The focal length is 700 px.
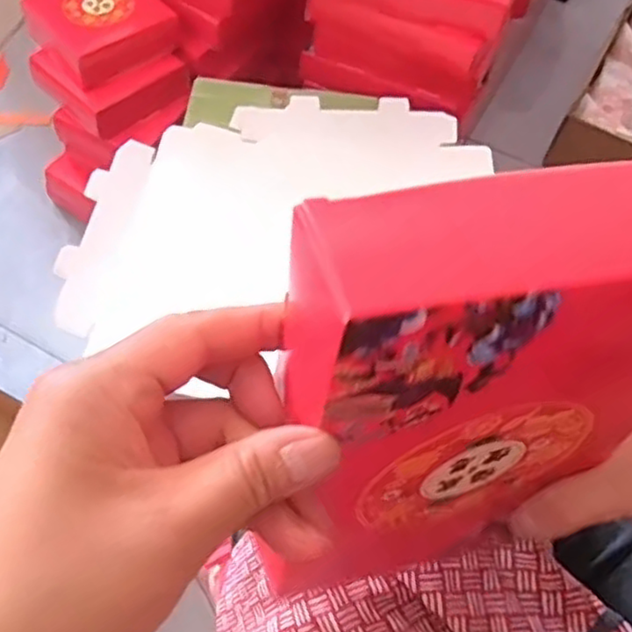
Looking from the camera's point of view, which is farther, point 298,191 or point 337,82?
point 337,82

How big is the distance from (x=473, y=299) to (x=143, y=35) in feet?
2.420

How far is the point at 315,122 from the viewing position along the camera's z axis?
789 mm

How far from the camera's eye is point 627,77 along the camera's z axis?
43.40 inches

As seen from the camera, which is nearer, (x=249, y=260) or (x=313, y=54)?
(x=249, y=260)

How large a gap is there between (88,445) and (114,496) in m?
0.014

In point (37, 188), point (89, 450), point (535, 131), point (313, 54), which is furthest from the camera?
point (535, 131)

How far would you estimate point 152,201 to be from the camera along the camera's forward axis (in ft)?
2.384

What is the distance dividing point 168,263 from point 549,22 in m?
0.911

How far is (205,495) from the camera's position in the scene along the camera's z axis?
0.172 meters

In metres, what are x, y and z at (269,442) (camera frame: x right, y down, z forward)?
(-0.013, 0.034, 0.187)

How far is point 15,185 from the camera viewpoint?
3.280 feet

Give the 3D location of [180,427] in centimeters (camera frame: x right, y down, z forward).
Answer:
(-4.2, 3.4, 21.1)

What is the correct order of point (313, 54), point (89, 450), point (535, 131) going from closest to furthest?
point (89, 450), point (313, 54), point (535, 131)

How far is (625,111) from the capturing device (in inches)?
41.86

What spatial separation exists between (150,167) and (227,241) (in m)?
0.121

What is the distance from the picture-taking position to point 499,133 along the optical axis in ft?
4.210

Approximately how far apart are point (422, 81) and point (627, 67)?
462mm

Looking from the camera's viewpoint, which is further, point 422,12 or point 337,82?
point 337,82

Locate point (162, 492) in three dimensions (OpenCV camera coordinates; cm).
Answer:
(-3.8, 4.3, 16.8)

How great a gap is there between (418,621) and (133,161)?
1.863 feet

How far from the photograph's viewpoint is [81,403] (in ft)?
0.559

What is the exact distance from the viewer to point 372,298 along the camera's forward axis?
0.526ft
